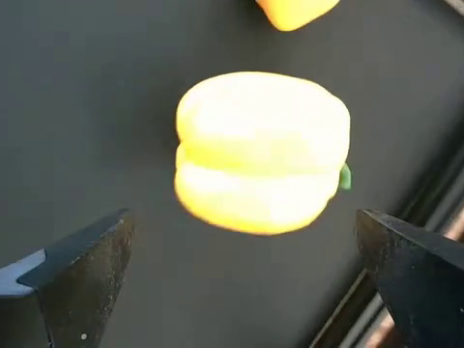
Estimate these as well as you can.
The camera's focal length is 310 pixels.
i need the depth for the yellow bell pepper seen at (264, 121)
11.6 cm, roughly.
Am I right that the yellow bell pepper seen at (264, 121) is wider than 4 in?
No
